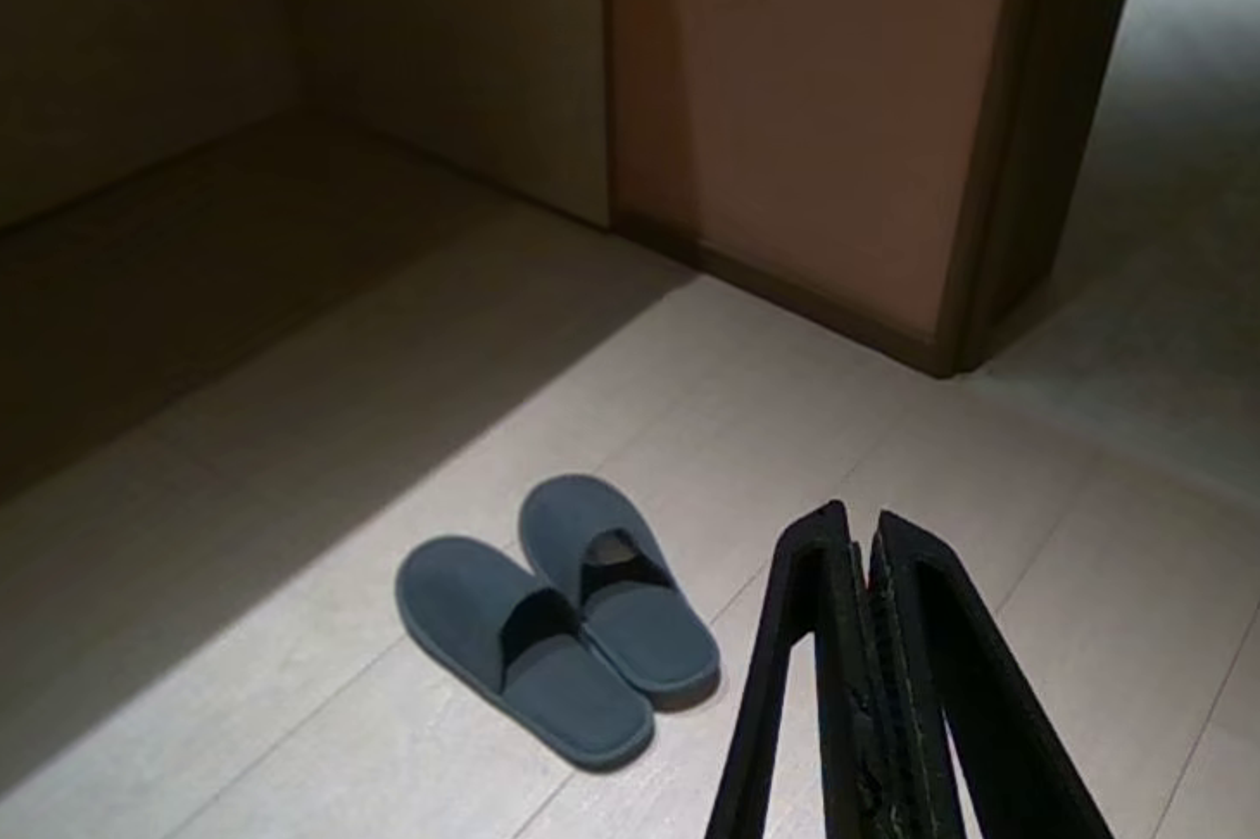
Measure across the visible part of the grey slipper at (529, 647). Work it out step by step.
True size ≈ 10.2 cm
Edges: (488, 700), (567, 600)
Size in the image = √((567 − 488)² + (700 − 600)²) = 127 px
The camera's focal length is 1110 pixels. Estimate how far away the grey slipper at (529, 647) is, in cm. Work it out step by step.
Depth = focal length × true size / size in the image = 1110 × 10.2 / 127 = 89.1 cm
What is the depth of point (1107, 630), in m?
1.005
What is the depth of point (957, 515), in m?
1.088
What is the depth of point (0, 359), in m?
1.118
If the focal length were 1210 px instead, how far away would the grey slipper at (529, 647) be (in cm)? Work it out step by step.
Depth = focal length × true size / size in the image = 1210 × 10.2 / 127 = 97.2 cm
